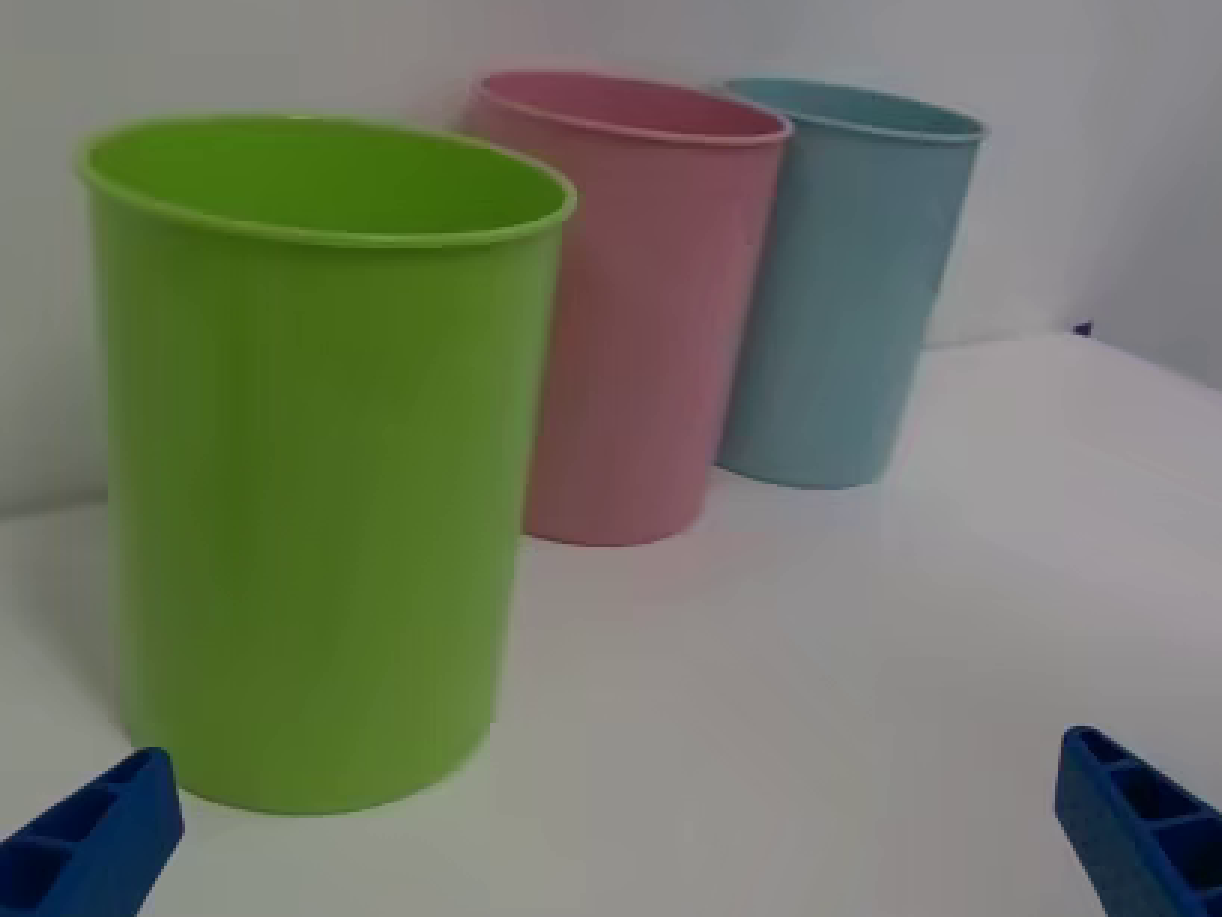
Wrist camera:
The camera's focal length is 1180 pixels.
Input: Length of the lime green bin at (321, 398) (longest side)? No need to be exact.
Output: 27 centimeters.
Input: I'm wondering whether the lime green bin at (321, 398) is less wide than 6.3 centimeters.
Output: nope
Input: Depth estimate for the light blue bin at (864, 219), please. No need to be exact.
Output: Somewhere near 65 centimeters.
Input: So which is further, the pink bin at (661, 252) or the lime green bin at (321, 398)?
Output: My answer is the pink bin.
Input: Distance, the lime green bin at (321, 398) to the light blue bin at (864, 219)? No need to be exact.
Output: approx 39 centimeters
